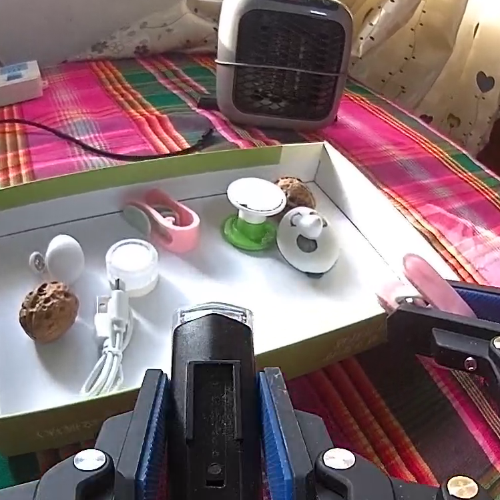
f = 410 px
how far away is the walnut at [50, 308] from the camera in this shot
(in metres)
Close to 0.174 m.
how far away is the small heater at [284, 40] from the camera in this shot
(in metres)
Close to 0.302 m.
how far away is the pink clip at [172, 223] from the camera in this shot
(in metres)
Close to 0.229 m.
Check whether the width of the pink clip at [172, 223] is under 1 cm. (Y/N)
N
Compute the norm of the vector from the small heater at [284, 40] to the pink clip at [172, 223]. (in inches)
Somewhere around 7.9 in.
